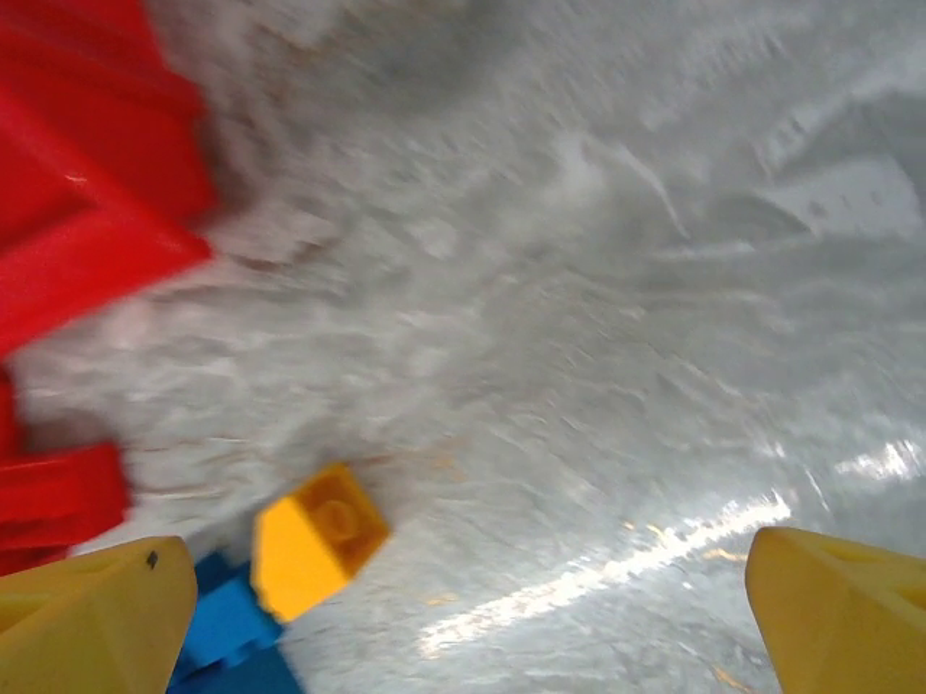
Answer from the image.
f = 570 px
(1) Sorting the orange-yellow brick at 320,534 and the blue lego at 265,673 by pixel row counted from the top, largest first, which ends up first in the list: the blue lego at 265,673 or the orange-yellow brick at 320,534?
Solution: The blue lego.
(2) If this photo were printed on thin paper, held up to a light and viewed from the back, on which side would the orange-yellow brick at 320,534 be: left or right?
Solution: Right.
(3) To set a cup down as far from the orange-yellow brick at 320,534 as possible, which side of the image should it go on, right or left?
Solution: Right.
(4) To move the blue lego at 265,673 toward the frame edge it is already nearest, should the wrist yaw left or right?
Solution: Right.
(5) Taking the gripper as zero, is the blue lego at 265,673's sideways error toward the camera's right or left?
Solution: Left.
